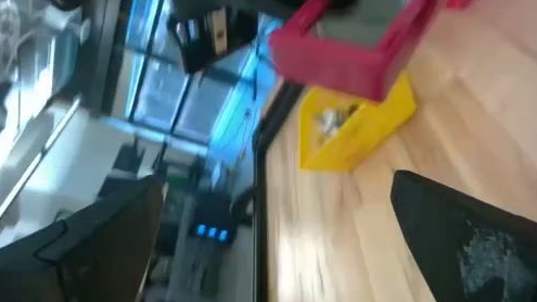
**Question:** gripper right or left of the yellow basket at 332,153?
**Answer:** Left.

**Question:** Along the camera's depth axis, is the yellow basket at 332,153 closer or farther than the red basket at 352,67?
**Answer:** Farther.

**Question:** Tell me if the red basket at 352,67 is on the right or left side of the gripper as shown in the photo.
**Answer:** Right.

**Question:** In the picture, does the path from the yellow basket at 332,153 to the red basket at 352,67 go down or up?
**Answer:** Up.

